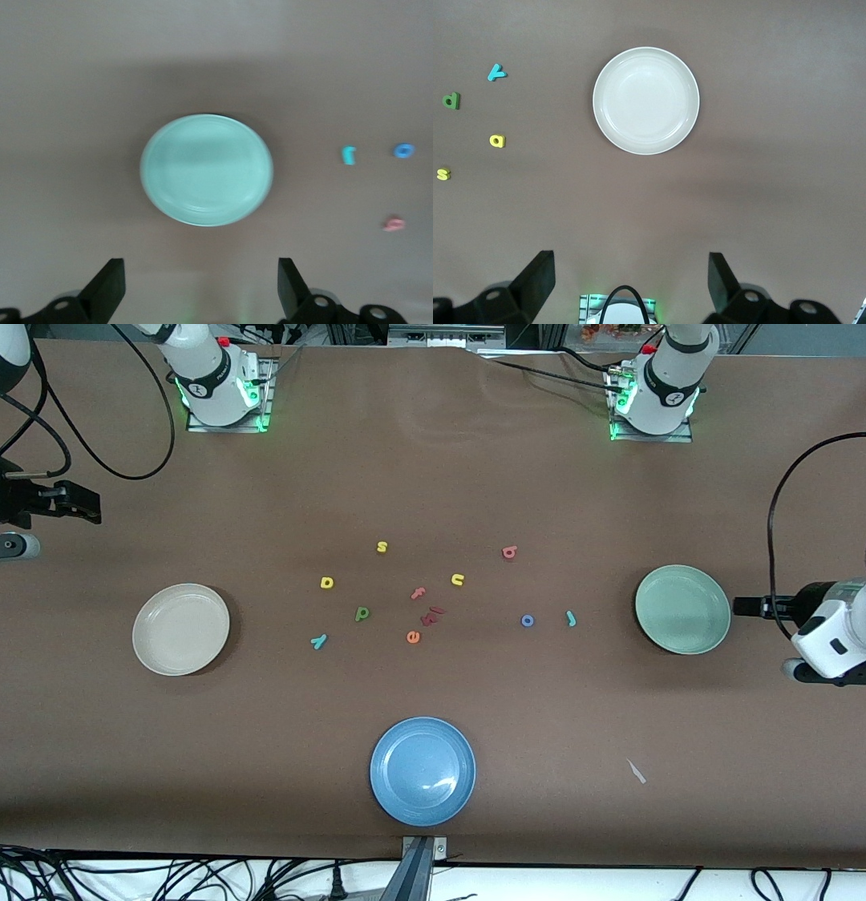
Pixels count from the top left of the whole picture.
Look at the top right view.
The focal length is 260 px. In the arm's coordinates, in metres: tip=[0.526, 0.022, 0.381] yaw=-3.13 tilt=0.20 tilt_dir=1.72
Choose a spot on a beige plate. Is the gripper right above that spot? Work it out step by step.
Beige plate: pixel (646, 100)
Spot straight below the gripper: (638, 133)
Error right in the picture ≈ 0.019 m
Error up in the picture ≈ 0.065 m
Picture right, in the arm's axes = (cos(yaw), sin(yaw)) = (cos(-3.13), sin(-3.13)) = (-1.000, -0.012)
Picture up, in the arm's axes = (-sin(yaw), cos(yaw)) = (0.012, -1.000)
Move = error right * picture right + error up * picture up = 0.019 * (-1.000, -0.012) + 0.065 * (0.012, -1.000) = (-0.018, -0.065) m
New position = tip + move = (0.526, 0.022) + (-0.018, -0.065) = (0.508, -0.043) m
Length of the move = sqrt((-0.018)^2 + (-0.065)^2) = 0.067 m
Lined up (within 0.02 m)? 0.067 >= 0.02, so no
